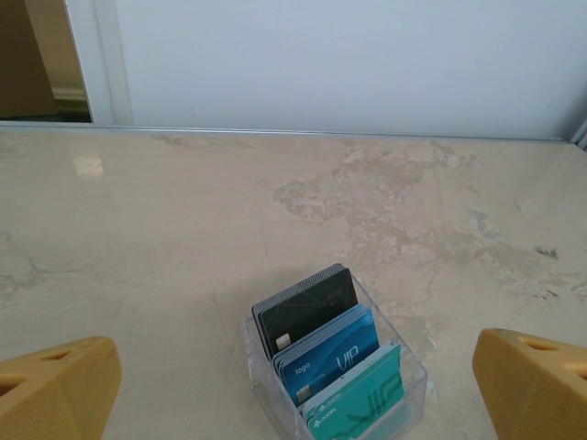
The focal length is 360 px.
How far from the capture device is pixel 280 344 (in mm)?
257

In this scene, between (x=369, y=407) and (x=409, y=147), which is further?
(x=409, y=147)

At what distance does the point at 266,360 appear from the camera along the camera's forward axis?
0.789 ft

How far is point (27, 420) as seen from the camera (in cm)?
6.4

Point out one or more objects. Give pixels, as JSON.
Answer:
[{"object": "clear plastic stand", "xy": [418, 380]}]

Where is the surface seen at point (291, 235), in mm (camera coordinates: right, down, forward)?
(2, 20, 413)

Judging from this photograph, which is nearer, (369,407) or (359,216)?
(369,407)

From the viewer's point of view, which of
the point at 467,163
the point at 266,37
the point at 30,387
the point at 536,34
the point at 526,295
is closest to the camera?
the point at 30,387

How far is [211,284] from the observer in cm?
34.7

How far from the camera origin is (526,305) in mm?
387

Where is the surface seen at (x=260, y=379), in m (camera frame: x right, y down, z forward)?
(-0.023, 0.128, 0.282)

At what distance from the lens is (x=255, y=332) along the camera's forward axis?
0.835 ft

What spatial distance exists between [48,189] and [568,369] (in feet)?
1.575

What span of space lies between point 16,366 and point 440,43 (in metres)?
0.715

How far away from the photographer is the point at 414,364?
0.313 m

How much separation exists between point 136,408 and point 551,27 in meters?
0.845

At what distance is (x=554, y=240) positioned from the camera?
481 millimetres

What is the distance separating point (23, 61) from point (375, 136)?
0.560 meters
